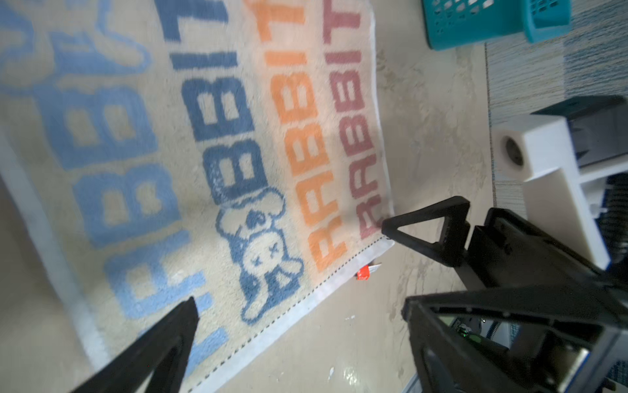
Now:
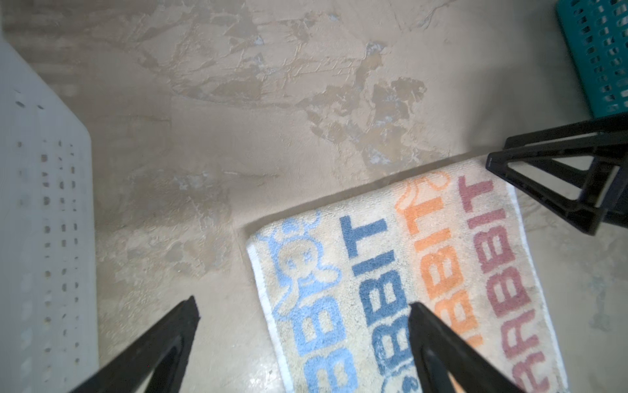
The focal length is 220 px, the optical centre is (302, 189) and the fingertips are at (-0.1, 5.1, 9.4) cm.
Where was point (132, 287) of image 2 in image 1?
out of view
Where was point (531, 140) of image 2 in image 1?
out of view
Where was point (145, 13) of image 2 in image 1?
out of view
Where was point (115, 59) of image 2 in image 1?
out of view
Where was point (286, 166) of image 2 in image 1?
out of view
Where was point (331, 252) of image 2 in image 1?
[130, 15]
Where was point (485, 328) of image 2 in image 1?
[336, 166]
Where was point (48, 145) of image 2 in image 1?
out of view
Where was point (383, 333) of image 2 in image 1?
[220, 156]
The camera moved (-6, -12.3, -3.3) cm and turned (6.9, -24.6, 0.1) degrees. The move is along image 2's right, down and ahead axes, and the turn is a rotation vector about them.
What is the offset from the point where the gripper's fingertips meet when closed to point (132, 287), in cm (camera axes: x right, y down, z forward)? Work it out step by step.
Same point in image 1: out of view, so can't triangulate
Estimated depth ~ 16.4 cm
Right of the camera ~ -12.6 cm
Down from the camera ~ 6.8 cm
Offset = (right, down, depth) - fingertips = (-12.6, 6.8, 16.4) - (-0.1, 5.1, 9.4) = (-12.5, 1.7, 7.0) cm
Would closing now pinch that exact spot? no
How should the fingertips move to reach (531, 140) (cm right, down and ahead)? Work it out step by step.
Same point in image 1: out of view, so can't triangulate
Estimated depth ~ 20.9 cm
Right of the camera ~ 21.9 cm
Down from the camera ~ -4.4 cm
Offset = (right, down, depth) - fingertips = (21.9, -4.4, 20.9) - (-0.1, 5.1, 9.4) = (22.0, -9.5, 11.5) cm
Would closing now pinch that exact spot? no
